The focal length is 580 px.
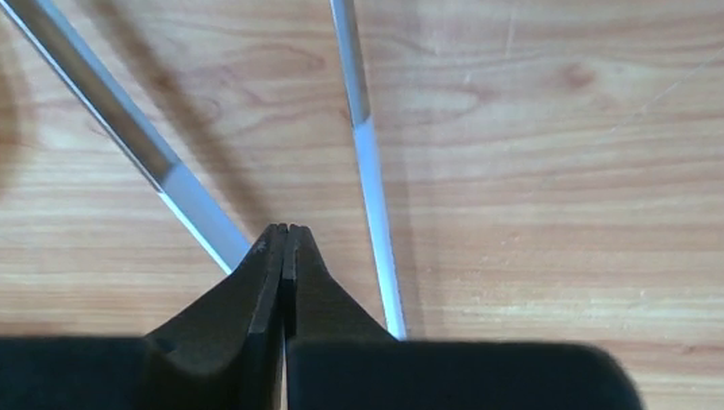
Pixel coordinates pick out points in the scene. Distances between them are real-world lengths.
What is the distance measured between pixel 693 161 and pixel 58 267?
0.760 ft

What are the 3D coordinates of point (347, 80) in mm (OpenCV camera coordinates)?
(-5, -40, 184)

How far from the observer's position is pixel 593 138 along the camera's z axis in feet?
0.648

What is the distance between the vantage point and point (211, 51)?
0.178 meters

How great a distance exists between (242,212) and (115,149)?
49 mm

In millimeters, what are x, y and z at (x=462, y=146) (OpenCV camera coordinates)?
(33, -20, 197)

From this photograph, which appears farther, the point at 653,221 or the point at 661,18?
the point at 653,221

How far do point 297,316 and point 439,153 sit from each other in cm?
12.0

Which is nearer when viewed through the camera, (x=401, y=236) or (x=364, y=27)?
(x=364, y=27)

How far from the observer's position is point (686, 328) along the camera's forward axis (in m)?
0.238

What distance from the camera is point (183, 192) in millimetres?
188

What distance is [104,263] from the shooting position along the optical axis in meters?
0.217

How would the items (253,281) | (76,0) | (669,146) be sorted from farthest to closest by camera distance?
(669,146)
(76,0)
(253,281)

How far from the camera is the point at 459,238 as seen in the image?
215 millimetres

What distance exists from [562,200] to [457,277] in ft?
0.154

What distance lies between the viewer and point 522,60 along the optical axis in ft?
0.601

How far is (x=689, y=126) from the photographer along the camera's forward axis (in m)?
0.196

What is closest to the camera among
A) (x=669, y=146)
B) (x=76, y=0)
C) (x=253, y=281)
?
(x=253, y=281)

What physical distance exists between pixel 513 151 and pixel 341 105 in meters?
0.060

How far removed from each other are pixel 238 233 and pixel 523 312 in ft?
0.373

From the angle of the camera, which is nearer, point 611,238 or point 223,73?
point 223,73

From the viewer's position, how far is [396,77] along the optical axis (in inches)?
7.27

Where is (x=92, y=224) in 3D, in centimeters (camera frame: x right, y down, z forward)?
(-10.0, 0.7, 20.8)
